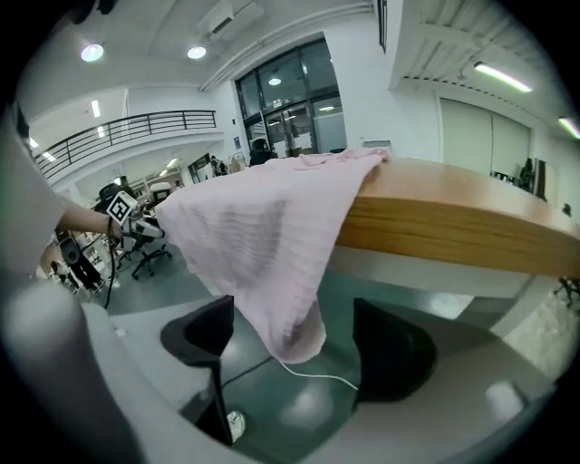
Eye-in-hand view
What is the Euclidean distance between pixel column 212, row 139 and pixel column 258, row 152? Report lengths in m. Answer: 4.699 meters
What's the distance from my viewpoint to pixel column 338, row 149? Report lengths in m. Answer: 3.356 meters
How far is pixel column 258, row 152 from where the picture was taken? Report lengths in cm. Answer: 154.7 centimeters
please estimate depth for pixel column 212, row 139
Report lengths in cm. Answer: 431.5 centimeters
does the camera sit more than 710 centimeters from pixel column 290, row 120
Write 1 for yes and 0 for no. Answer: 0
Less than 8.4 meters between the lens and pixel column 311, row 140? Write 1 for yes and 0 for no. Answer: 1
